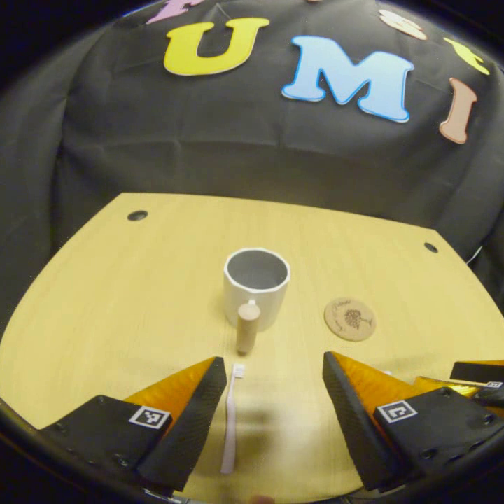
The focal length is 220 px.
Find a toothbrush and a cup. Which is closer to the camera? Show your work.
Toothbrush: at (239, 372), depth ≈ 24.6 cm
Cup: at (255, 270), depth ≈ 32.2 cm
Comparison: 24.6 < 32.2
Closer: toothbrush
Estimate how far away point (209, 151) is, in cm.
58.9
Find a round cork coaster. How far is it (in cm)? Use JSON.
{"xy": [348, 313], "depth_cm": 34.6}
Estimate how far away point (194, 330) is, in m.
0.288
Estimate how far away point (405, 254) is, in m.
0.541
